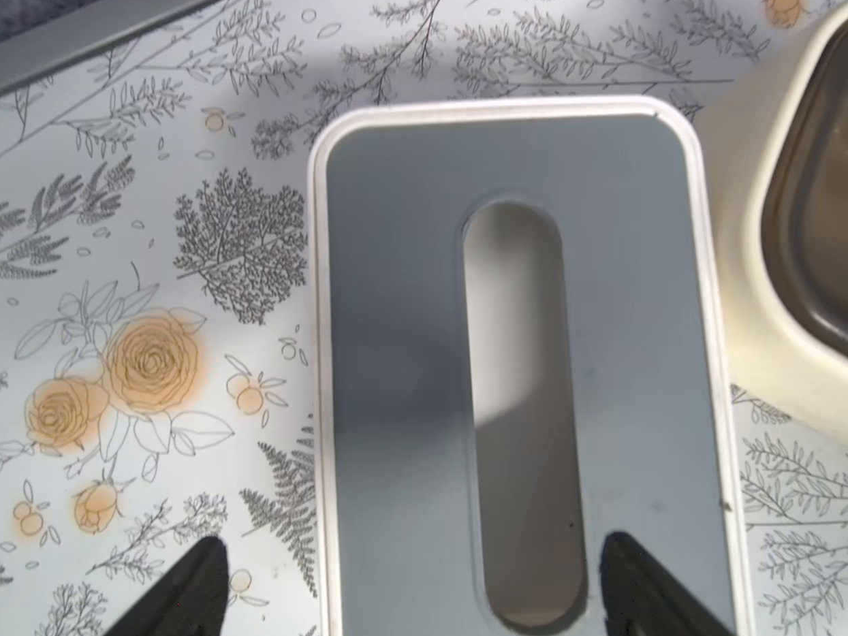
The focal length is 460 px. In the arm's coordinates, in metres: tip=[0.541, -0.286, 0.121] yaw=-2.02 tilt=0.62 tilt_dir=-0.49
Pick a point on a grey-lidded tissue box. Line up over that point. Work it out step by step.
Grey-lidded tissue box: at (385, 348)
Spot straight below the gripper: (404, 497)
Gap right in the image ≈ -0.007 m
Gap up in the image ≈ 0.041 m
Image right, in the arm's axes = (cos(yaw), sin(yaw)) = (cos(-2.02), sin(-2.02)) = (-0.434, -0.901)
Image up, in the arm's axes = (-sin(yaw), cos(yaw)) = (0.901, -0.434)
Move = gap right * image right + gap up * image up = -0.007 * (-0.434, -0.901) + 0.041 * (0.901, -0.434) = (0.040, -0.011) m
Goal = tip + move = (0.541, -0.286) + (0.040, -0.011) = (0.581, -0.297) m
Length of the move = sqrt(0.040^2 + (-0.011)^2) = 0.041 m
Lined up before moving (within 0.02 m)? 0.041 >= 0.02, so no
